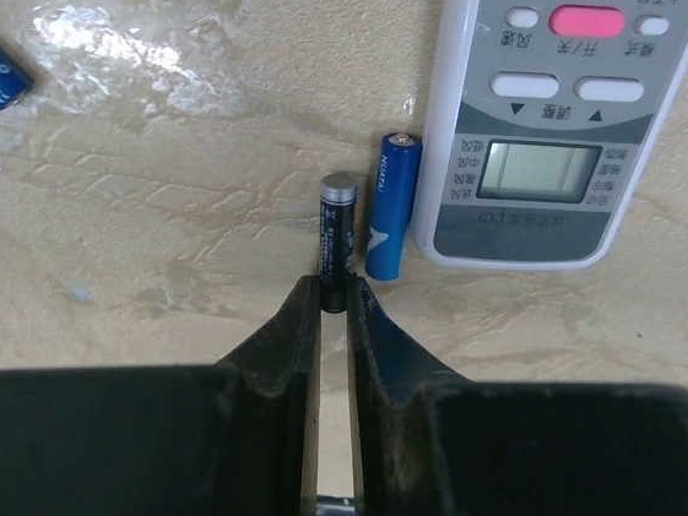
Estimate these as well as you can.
Suppose the white remote and the blue battery located at (401,148) switched positions. On which side of the white remote would the blue battery located at (401,148) then be, right or left?
(A) left
(B) right
Answer: B
Which half of the photo, left or right, would you crop off to keep the white remote?
(A) right
(B) left
Answer: B
